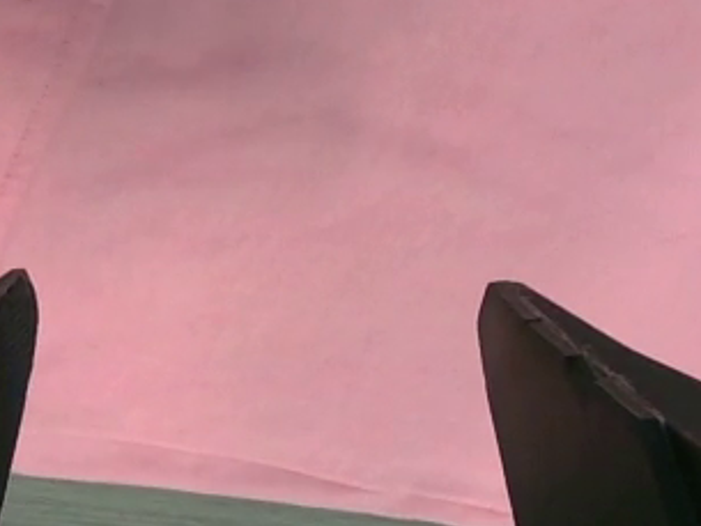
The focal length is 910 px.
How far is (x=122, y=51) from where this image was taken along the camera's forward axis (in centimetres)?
18.6

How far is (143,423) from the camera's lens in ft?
0.782

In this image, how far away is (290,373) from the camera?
0.246 meters

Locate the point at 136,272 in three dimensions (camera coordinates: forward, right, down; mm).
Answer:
(214, -51, 2)

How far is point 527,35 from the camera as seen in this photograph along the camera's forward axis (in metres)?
0.216

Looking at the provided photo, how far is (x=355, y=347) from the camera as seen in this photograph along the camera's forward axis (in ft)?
0.816

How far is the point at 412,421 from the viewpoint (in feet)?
0.888

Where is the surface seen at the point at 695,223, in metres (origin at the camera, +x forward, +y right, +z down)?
(0.266, 0.099, -0.012)

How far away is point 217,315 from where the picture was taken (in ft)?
0.750

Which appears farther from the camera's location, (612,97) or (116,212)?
(612,97)

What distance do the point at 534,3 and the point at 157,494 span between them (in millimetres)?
164

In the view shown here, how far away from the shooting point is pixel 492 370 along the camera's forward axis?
5.66 inches

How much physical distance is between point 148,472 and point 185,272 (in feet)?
0.209

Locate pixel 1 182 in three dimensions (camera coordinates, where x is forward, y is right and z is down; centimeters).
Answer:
(19.2, -7.6, -1.7)

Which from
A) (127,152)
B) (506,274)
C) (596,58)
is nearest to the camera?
(127,152)

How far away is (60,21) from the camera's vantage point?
17.8 cm

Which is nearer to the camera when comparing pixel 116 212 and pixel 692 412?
pixel 692 412

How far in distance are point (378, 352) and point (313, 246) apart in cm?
4.2

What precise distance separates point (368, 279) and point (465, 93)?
5.4 cm

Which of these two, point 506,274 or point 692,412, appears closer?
point 692,412

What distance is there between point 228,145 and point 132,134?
22 millimetres

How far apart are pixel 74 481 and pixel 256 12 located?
0.134 metres

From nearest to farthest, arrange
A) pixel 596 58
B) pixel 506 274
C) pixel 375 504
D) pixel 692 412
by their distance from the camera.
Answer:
pixel 692 412, pixel 596 58, pixel 506 274, pixel 375 504
